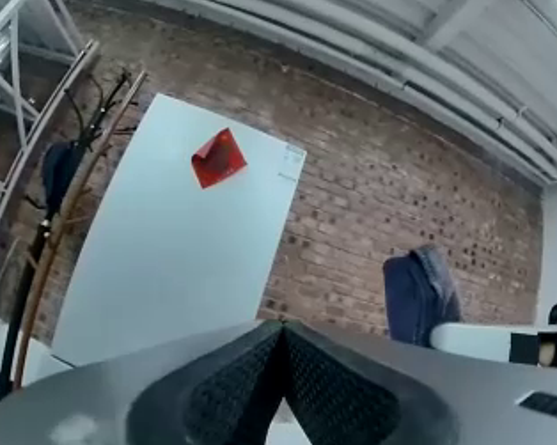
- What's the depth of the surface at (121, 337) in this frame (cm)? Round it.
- 64cm, roughly.
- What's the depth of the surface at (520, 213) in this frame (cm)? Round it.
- 190cm, roughly.
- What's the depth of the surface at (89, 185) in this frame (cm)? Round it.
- 121cm, roughly.
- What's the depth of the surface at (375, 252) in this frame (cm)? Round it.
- 152cm, roughly.
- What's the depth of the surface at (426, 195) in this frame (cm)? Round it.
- 166cm, roughly.
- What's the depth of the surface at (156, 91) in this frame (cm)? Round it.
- 135cm, roughly.
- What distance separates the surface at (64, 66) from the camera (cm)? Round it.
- Somewhere near 123cm.
